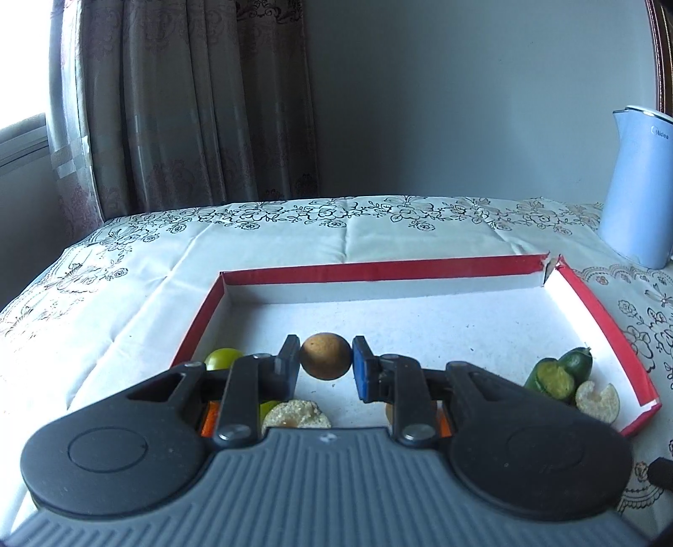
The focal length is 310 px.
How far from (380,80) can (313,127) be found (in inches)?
12.79

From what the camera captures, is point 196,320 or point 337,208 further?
point 337,208

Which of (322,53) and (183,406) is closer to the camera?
(183,406)

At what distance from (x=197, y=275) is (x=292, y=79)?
3.244 ft

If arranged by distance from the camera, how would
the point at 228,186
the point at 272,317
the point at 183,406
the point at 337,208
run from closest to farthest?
1. the point at 183,406
2. the point at 272,317
3. the point at 337,208
4. the point at 228,186

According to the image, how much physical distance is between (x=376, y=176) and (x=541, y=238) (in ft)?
2.650

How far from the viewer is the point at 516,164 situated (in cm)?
81.8

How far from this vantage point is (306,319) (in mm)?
251

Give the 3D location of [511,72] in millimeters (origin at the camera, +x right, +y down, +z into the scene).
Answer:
(555, -586, 691)

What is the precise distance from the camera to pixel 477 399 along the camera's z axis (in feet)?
0.226

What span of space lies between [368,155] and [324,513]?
1.138 metres

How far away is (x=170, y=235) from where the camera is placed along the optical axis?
41.7 cm

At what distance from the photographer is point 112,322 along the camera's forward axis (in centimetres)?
25.2

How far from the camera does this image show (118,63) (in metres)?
0.443

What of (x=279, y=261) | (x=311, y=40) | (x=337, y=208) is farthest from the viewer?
(x=311, y=40)

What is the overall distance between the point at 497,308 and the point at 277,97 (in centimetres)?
99.6

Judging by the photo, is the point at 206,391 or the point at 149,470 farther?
the point at 206,391

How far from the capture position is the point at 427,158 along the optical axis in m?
0.972

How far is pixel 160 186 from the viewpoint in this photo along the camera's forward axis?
0.608 meters

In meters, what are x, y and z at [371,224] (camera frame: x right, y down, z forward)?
(0.057, -0.055, 0.406)

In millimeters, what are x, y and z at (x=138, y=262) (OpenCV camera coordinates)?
(-248, -4, 357)

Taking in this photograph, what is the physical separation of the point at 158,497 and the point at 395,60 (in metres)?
1.130

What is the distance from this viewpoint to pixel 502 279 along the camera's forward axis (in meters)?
0.259
